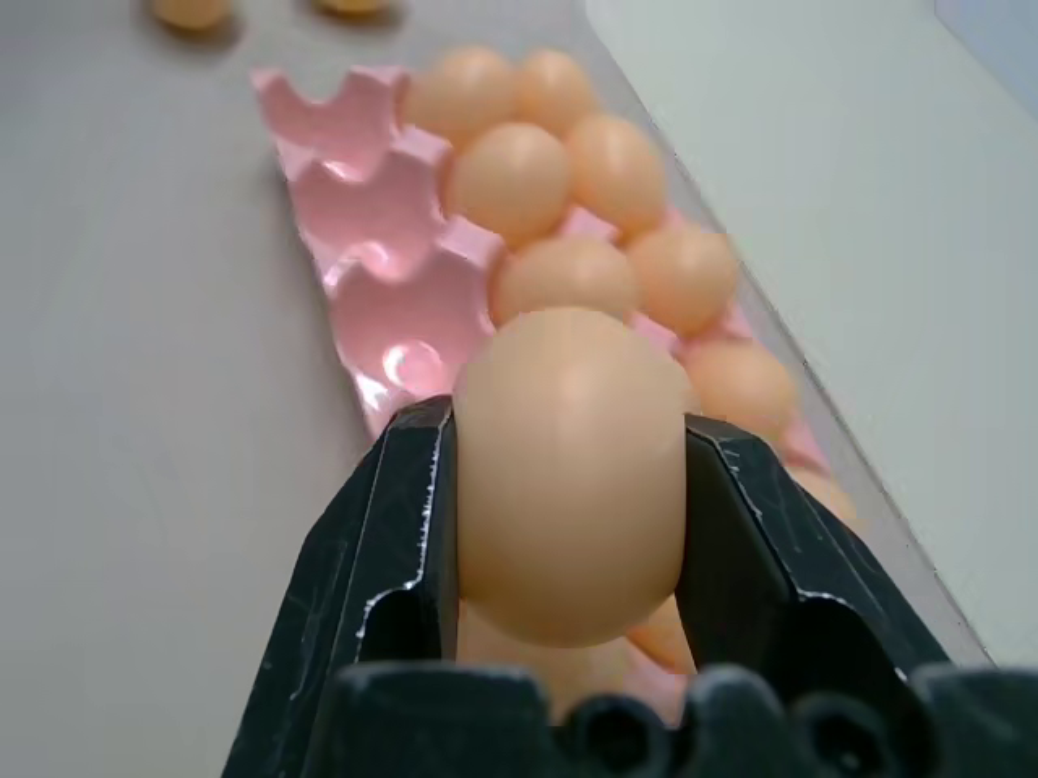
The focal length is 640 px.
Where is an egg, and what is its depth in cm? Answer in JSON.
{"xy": [568, 472], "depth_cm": 8.0}
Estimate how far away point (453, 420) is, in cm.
8.8
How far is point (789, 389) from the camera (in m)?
0.20
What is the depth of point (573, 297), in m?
0.19
